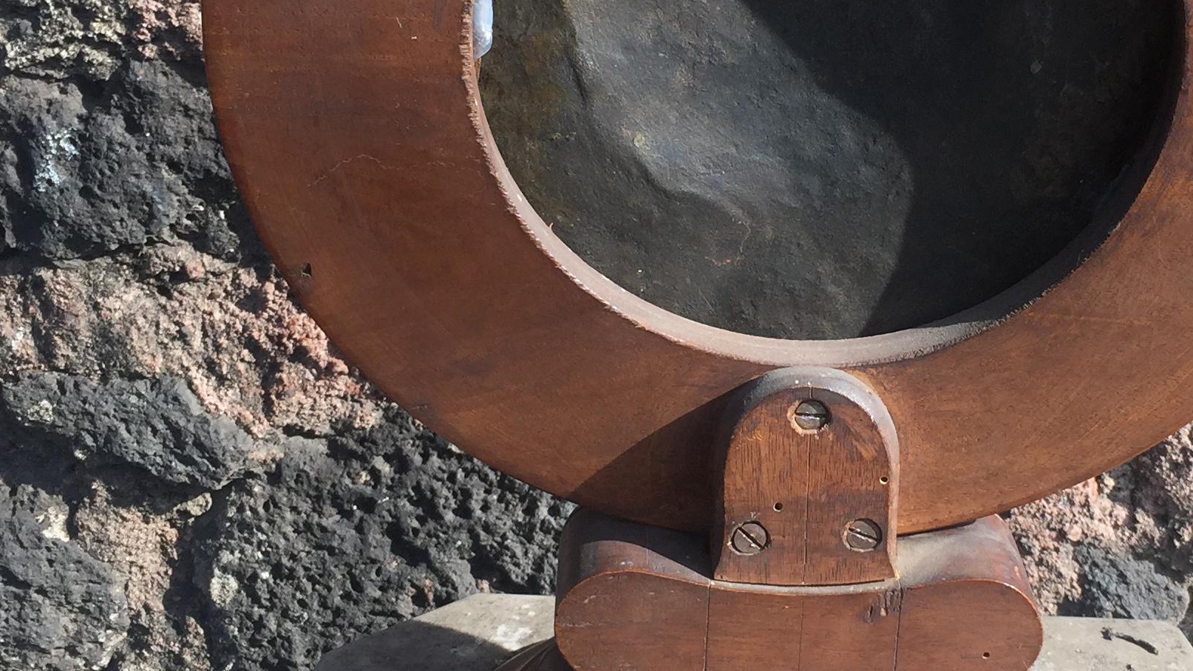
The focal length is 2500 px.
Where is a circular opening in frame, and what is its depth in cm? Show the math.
Pixel: (829, 25)
Edges: (482, 44), (1177, 1)
Size in pixels = sqrt((1177 - 482)**2 + (44 - 1)**2) = 696 px
True size ~ 14.4 cm
Depth = focal length * true size / size in pixels = 2500 * 14.4 / 696 = 51.7 cm
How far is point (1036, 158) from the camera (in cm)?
53.1
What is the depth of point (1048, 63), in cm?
52.3
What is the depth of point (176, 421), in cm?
71.9
